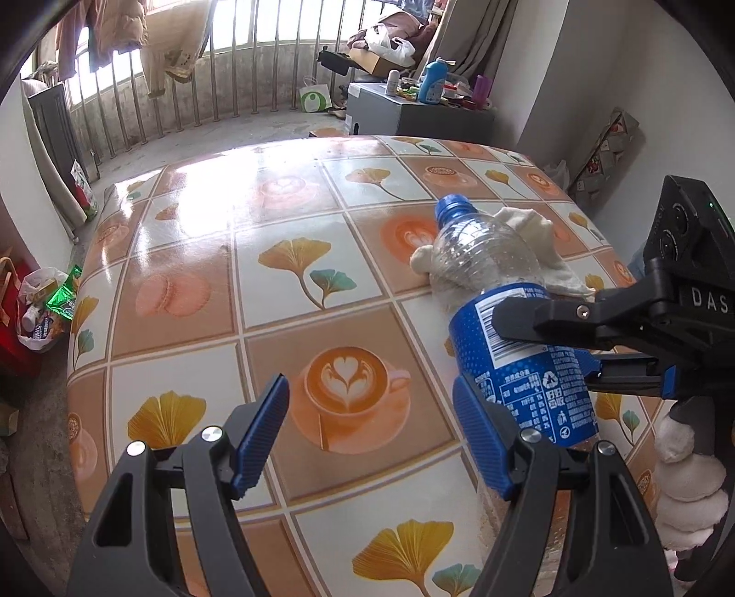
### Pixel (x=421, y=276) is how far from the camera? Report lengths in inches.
7.9 inches

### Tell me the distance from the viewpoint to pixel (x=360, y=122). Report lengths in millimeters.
963 millimeters

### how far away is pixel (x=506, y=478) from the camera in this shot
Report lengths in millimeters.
60 millimeters

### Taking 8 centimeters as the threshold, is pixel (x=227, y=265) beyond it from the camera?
Yes

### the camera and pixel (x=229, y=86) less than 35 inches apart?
No

